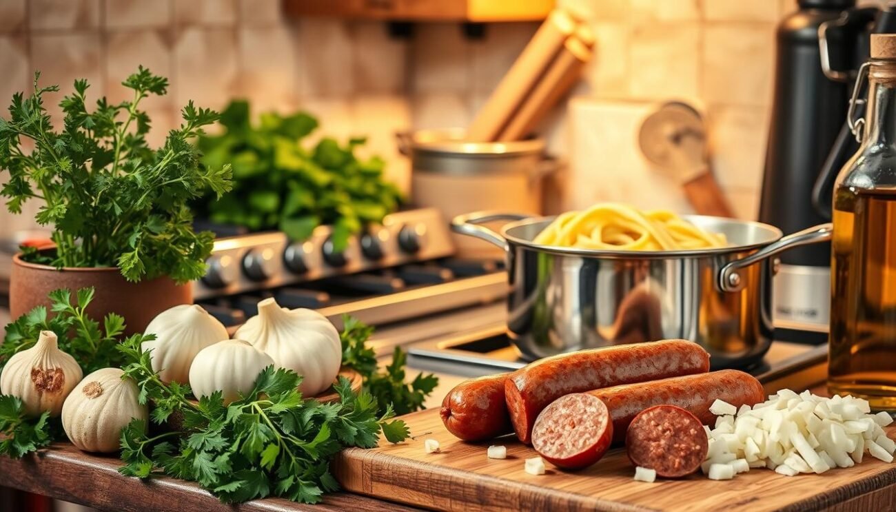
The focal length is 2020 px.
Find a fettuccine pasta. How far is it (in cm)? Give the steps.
Position in the image: (626, 230)
Edge pixels: (538, 233), (723, 236)
Apparent span = √((723 − 538)² + (236 − 233)²) = 185 px
True span ≈ 15.2 cm
Depth = focal length × true span ÷ apparent span = 2020 × 15.2 ÷ 185 = 166.0 cm
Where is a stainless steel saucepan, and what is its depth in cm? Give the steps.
Position in the image: (639, 290)
Edge pixels: (451, 225), (771, 295)
Apparent span = √((771 − 451)² + (295 − 225)²) = 328 px
True span ≈ 26.1 cm
Depth = focal length × true span ÷ apparent span = 2020 × 26.1 ÷ 328 = 160.7 cm
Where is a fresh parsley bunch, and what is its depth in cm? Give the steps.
Position in the image: (251, 435)
Edge pixels: (125, 430), (404, 437)
Apparent span = √((404 − 125)² + (437 − 430)²) = 279 px
True span ≈ 19.0 cm
Depth = focal length × true span ÷ apparent span = 2020 × 19.0 ÷ 279 = 137.6 cm
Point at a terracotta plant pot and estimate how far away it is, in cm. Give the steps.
Position in the image: (104, 288)
Edge pixels: (11, 283), (191, 302)
Apparent span = √((191 − 11)² + (302 − 283)²) = 181 px
True span ≈ 13.5 cm
Depth = focal length × true span ÷ apparent span = 2020 × 13.5 ÷ 181 = 150.7 cm
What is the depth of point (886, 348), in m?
1.507
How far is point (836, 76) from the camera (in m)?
1.906
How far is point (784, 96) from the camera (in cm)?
200.9
